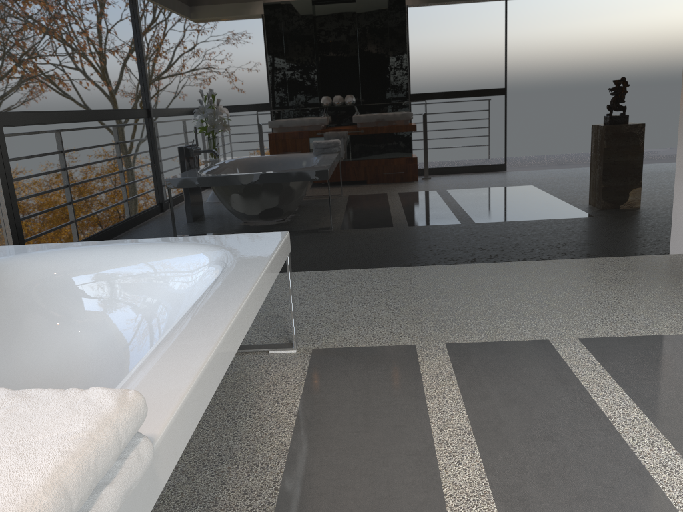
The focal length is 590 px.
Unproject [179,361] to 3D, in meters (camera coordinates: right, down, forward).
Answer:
(-0.33, 0.23, 1.21)

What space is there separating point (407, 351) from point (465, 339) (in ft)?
0.90

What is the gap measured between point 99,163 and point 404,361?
2336mm

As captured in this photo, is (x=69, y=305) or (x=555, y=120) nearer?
(x=69, y=305)

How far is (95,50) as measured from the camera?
3427mm

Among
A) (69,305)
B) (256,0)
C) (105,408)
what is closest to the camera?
(105,408)

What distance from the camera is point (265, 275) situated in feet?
6.09

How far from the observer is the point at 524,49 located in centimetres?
331

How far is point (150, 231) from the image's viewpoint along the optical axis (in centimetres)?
367

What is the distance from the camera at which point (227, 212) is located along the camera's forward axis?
362cm

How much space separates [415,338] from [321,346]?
1.32 ft

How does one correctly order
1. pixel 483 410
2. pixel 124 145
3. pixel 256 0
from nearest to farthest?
pixel 483 410 → pixel 256 0 → pixel 124 145

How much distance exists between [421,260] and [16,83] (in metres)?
2.63

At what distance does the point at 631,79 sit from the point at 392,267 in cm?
173

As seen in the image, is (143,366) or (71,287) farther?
(71,287)

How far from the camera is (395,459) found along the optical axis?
5.55 feet

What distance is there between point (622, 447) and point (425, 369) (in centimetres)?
75

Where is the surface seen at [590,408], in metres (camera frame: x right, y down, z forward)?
(0.80, 0.51, 1.89)

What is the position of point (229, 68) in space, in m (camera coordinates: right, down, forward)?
(-0.65, -1.05, 3.41)

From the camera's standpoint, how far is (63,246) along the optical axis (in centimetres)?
241

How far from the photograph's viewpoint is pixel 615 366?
2.17 meters

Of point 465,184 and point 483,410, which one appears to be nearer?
point 483,410

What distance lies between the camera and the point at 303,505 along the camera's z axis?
1.52 meters
